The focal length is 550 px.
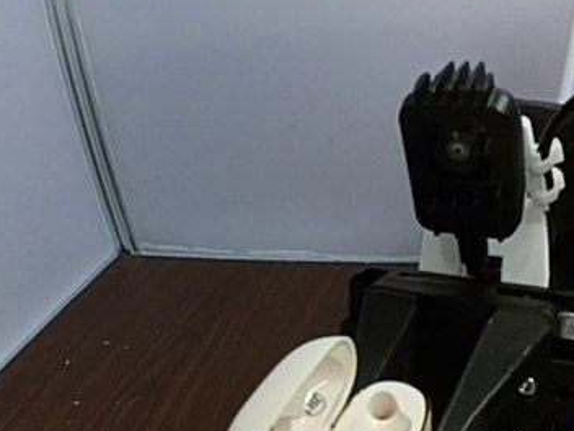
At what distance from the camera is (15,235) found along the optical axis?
73.7cm

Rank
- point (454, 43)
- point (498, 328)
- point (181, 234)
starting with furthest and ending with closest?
1. point (181, 234)
2. point (454, 43)
3. point (498, 328)

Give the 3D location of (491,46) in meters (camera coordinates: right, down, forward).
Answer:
(0.250, -0.205, 0.617)

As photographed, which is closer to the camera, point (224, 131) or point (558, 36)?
point (558, 36)

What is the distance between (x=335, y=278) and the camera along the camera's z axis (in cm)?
73.4

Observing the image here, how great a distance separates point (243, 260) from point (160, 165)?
0.696 ft

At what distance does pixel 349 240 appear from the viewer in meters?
0.81

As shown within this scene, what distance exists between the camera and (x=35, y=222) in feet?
2.55

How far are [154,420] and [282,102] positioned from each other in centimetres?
44.7

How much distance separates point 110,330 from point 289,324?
0.25 meters

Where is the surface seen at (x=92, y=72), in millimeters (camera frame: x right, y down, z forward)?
(-323, -230, 845)

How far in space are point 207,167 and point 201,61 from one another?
168 mm

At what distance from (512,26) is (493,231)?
20.87 inches

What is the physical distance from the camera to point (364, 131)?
72.8 cm

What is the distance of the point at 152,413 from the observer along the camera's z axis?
0.55 meters

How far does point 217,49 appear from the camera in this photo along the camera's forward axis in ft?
2.46

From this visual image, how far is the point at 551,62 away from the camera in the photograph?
59.8cm

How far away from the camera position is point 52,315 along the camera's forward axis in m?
0.77

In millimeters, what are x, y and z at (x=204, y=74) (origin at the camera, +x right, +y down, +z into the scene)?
(-121, -204, 775)

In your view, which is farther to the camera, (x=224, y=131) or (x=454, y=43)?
(x=224, y=131)

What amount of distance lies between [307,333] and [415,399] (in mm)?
511

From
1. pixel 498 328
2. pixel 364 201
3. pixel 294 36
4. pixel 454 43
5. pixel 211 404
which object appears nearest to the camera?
pixel 498 328

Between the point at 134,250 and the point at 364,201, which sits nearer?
the point at 364,201
